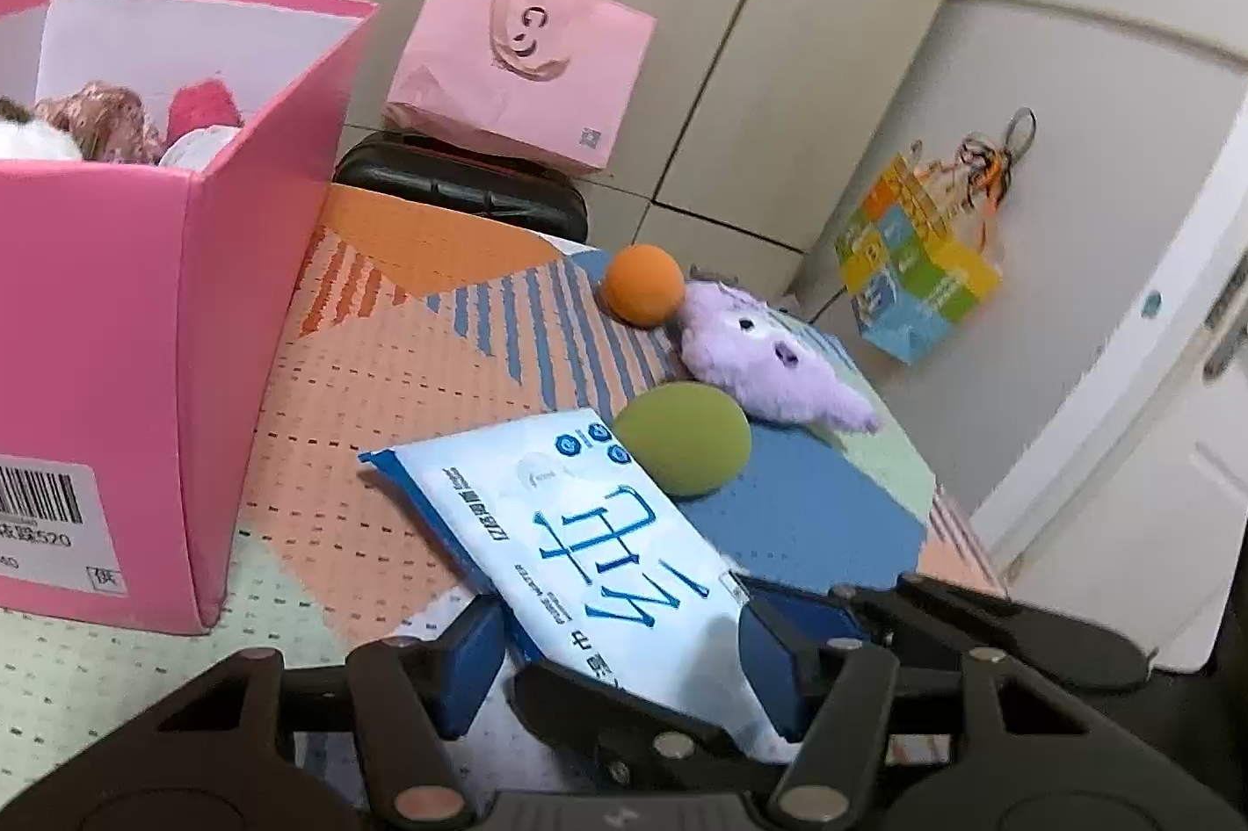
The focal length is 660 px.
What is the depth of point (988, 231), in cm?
75.8
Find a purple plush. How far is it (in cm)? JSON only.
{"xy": [738, 348], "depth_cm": 27.4}
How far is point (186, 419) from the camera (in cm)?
8.6
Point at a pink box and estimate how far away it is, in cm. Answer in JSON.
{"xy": [93, 316], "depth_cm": 6.8}
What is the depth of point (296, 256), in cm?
21.5
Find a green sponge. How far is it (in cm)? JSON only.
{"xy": [689, 436], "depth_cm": 21.9}
